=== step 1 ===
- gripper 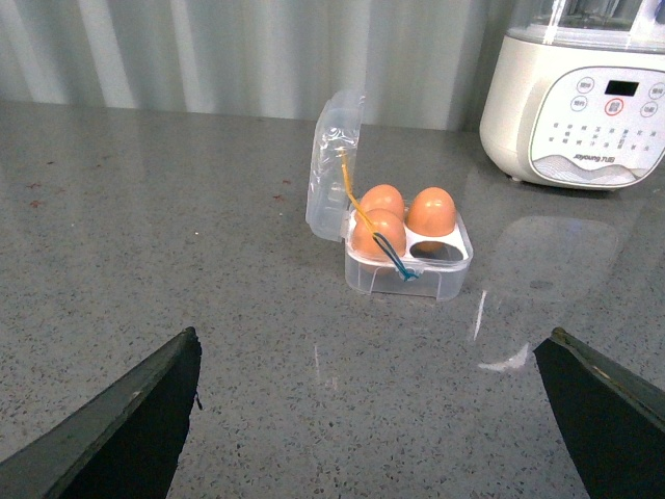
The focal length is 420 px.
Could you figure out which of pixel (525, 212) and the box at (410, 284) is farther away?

pixel (525, 212)

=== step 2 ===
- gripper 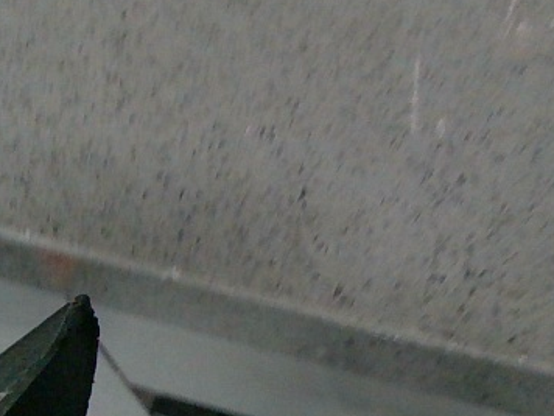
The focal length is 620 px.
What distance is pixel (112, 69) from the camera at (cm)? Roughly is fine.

23 cm

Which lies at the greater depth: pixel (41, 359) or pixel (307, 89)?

pixel (307, 89)

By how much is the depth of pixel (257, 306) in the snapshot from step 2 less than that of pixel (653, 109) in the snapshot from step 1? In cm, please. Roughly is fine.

26 cm

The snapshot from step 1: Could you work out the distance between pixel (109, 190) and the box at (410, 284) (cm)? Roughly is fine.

37 cm

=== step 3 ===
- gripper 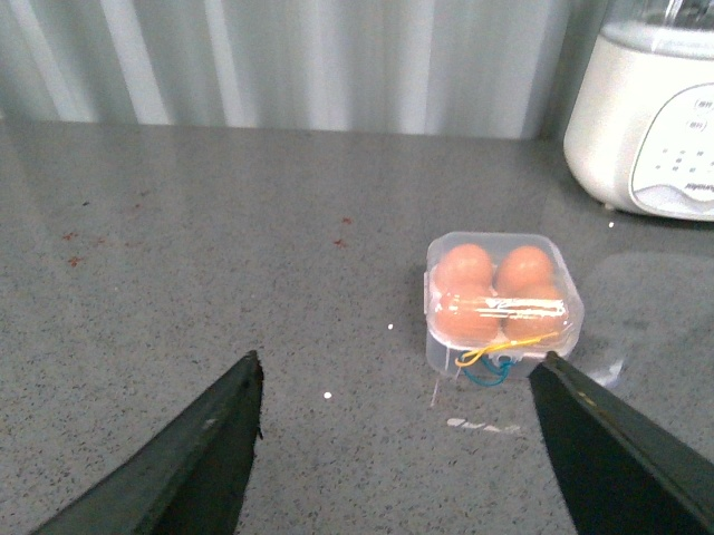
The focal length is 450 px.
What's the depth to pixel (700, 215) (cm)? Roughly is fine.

45 cm

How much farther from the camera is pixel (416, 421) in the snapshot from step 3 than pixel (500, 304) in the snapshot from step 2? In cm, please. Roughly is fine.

10 cm

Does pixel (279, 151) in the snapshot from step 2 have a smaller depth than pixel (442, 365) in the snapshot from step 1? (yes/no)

yes

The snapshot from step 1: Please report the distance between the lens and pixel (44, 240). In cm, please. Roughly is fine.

38 cm

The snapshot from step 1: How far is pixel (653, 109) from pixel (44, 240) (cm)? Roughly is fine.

64 cm

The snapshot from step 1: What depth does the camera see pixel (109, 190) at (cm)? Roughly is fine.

48 cm

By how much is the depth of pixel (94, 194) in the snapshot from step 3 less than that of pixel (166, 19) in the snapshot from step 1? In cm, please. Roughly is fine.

15 cm

